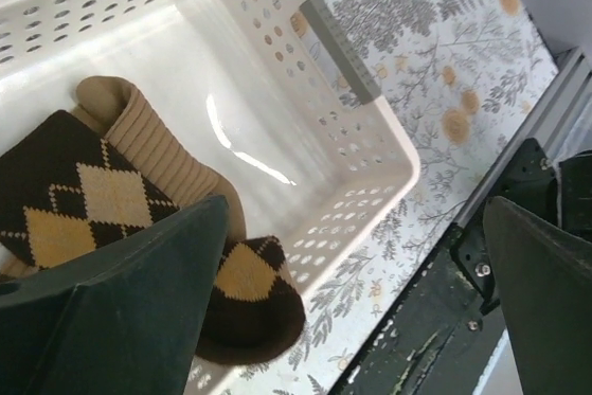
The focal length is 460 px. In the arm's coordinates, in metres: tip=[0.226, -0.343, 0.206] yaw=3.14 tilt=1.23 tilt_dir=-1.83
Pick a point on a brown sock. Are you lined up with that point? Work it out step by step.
Brown sock: at (253, 325)
Where the gripper would land, going straight down: (188, 239)
Error right in the image ~ 0.013 m
Error up in the image ~ -0.048 m
Image right, in the arm's axes = (cos(yaw), sin(yaw)) = (cos(3.14), sin(3.14)) = (-1.000, 0.002)
Image up, in the arm's axes = (-sin(yaw), cos(yaw)) = (-0.002, -1.000)
Move = error right * image right + error up * image up = 0.013 * (-1.000, 0.002) + (-0.048) * (-0.002, -1.000) = (-0.013, 0.048) m
Target = tip + move = (0.226, -0.343) + (-0.013, 0.048) = (0.213, -0.295) m
Length of the move = sqrt((-0.013)**2 + 0.048**2) = 0.050 m
Lined up (within 0.02 m)? 0.050 >= 0.02, so no
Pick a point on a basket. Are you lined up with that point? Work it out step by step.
Basket: at (165, 18)
Where the gripper would land, going straight down: (188, 239)
Error right in the image ~ -0.033 m
Error up in the image ~ 0.151 m
Image right, in the arm's axes = (cos(yaw), sin(yaw)) = (cos(3.14), sin(3.14)) = (-1.000, 0.002)
Image up, in the arm's axes = (-sin(yaw), cos(yaw)) = (-0.002, -1.000)
Move = error right * image right + error up * image up = -0.033 * (-1.000, 0.002) + 0.151 * (-0.002, -1.000) = (0.033, -0.151) m
Target = tip + move = (0.226, -0.343) + (0.033, -0.151) = (0.259, -0.494) m
Length of the move = sqrt(0.033**2 + (-0.151)**2) = 0.155 m
Lined up (within 0.02 m)? 0.155 >= 0.02, so no
